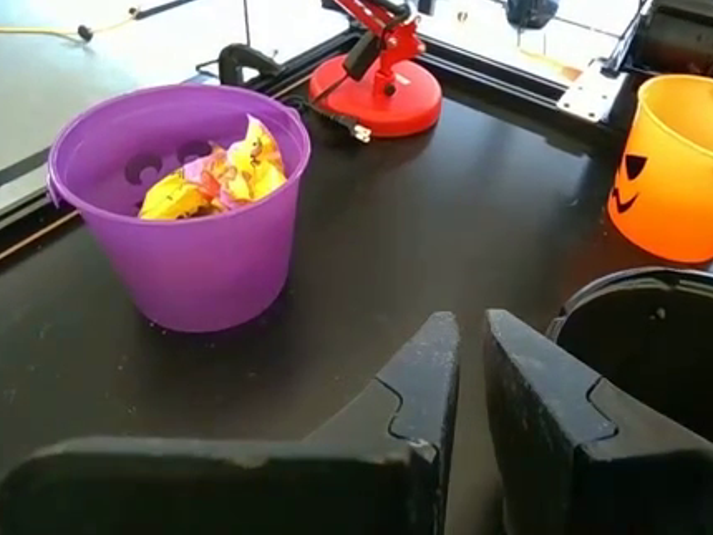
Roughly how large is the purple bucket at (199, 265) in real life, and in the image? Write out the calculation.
True size ≈ 16.1 cm
Edge pixels: (149, 317), (192, 86)
Size in the image = √((192 - 149)² + (317 - 86)²) = 235 px
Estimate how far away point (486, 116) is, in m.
0.620
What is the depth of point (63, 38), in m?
2.330
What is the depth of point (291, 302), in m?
0.396
